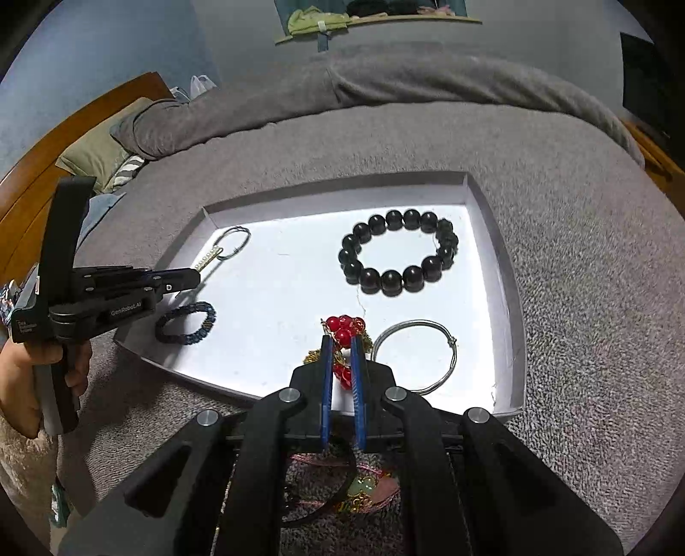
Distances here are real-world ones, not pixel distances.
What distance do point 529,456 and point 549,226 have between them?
0.684 ft

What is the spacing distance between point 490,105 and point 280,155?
1.475 ft

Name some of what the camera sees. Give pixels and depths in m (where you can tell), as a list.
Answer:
- shallow white tray (492, 239): 0.151 m
- blue bead bracelet (186, 327)
- silver bangle (413, 355)
- black bead bracelet (398, 250)
- folded grey blanket ridge (385, 81): 0.464 m

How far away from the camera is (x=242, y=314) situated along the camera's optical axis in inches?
7.83

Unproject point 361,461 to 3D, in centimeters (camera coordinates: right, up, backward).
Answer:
(1.2, -9.1, -11.0)

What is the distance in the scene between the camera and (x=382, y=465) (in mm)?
106

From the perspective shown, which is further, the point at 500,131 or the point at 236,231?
the point at 500,131

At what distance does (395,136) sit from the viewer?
35.4 centimetres

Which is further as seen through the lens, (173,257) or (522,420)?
(173,257)

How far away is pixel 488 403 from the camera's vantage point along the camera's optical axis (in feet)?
0.366

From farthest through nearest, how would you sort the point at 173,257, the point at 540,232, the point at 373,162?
1. the point at 373,162
2. the point at 173,257
3. the point at 540,232

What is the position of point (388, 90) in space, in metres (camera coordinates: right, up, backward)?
(0.110, 0.425, -0.472)

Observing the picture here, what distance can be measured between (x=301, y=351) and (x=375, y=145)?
0.313m

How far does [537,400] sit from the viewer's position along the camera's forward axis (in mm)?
101

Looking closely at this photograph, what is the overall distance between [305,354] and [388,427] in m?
0.103

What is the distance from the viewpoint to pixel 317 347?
0.164 m

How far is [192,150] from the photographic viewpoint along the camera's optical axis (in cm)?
68.0

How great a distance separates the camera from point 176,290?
0.658 ft
